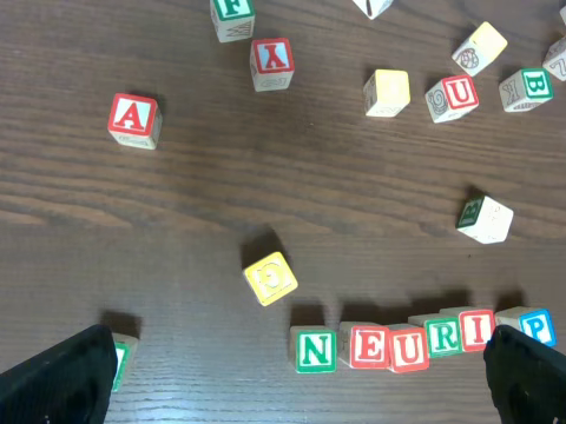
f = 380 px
**To guide a person at the camera from the yellow-sided cube at [269, 276] to the yellow block at [487, 39], do I say go right or left? Return JSON.**
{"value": "right"}

**If the photo were rotated 180 degrees, which side of the yellow block at [487, 39] would the yellow-sided cube at [269, 276] be on, right or left? Return JSON.**
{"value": "right"}

